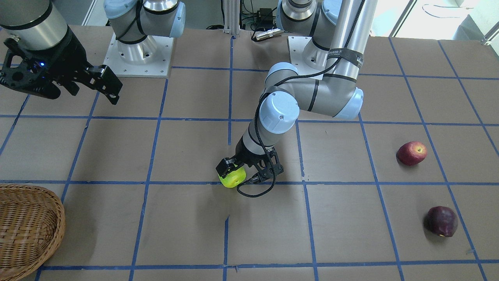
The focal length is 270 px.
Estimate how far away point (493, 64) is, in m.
1.167
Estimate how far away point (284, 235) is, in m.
0.778
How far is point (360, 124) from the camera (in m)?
0.987
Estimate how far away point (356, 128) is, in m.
0.981
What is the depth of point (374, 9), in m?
0.578
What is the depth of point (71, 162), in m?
0.863
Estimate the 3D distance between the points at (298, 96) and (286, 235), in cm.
41.1
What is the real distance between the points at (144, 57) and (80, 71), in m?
0.617
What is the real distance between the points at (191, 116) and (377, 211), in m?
0.687
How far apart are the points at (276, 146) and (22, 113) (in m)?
0.889
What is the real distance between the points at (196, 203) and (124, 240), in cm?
21.6
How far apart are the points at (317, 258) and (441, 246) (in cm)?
36.4
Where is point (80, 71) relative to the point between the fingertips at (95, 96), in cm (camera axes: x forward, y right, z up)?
-9.6, 2.8, 2.7
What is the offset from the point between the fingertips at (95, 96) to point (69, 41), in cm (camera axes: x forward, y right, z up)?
-14.5, 4.1, 6.3
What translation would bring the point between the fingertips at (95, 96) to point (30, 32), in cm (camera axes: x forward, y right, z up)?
-19.7, 2.2, 5.6
